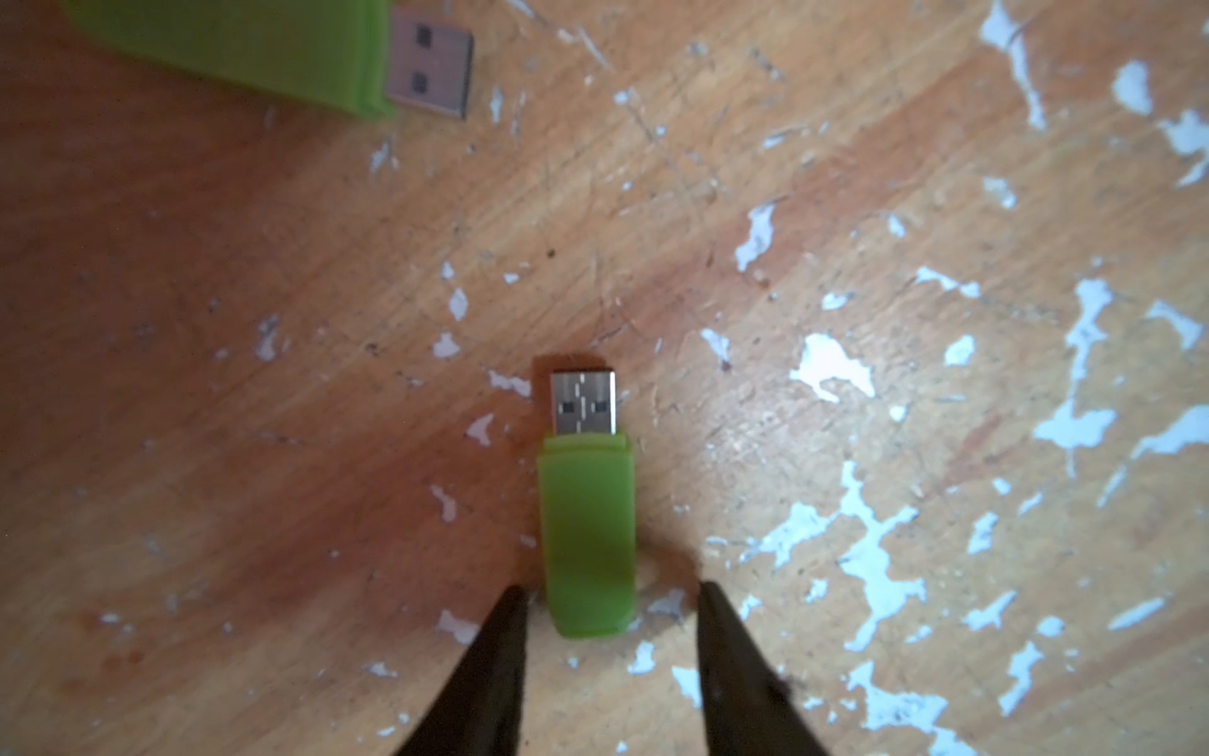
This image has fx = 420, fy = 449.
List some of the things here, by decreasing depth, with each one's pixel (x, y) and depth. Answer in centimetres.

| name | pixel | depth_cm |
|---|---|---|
| green USB flash drive | [585, 469] | 7.9 |
| green USB flash drive | [363, 58] | 6.2 |

